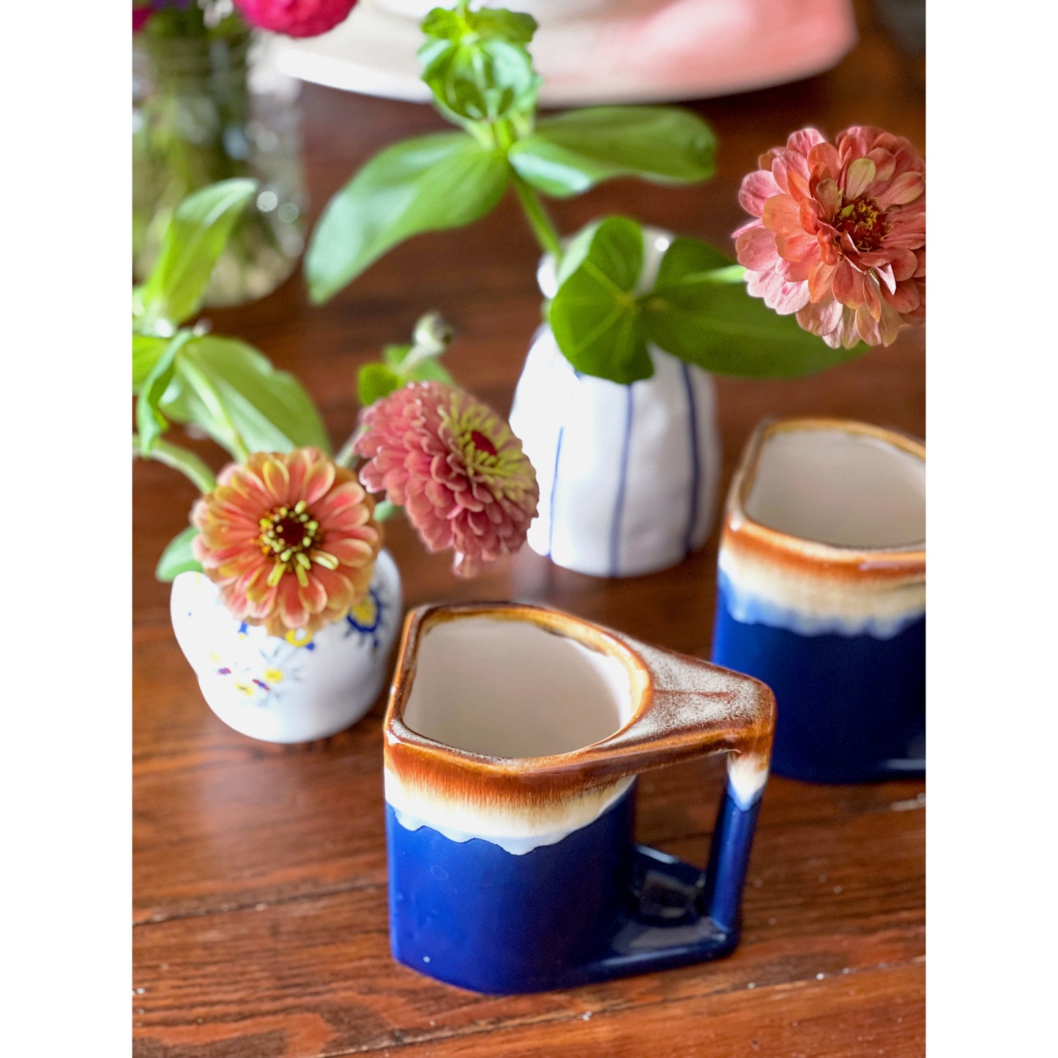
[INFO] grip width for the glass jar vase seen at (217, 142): 7.8 cm
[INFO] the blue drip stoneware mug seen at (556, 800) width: 12.0 cm
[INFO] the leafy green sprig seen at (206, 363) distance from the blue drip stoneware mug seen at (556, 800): 22.7 cm
